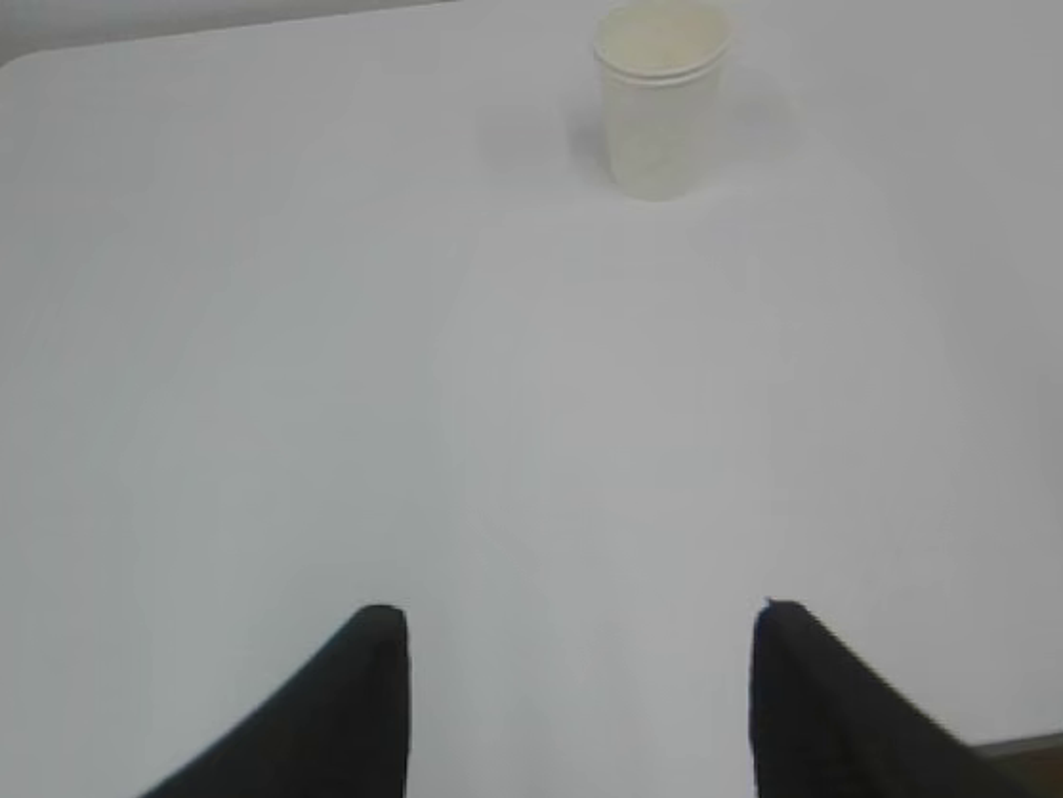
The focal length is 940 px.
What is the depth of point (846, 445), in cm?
40.9
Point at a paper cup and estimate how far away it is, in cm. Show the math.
Pixel: (663, 96)
Edge pixels: (604, 100), (710, 100)
Span in pixels = 710 - 604 = 106 px
Physical span ≈ 5.4 cm
Distance from the camera = focal length * physical span / span in pixels = 940 * 5.4 / 106 = 47.9 cm
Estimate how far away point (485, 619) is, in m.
0.368
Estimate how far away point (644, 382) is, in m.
0.438
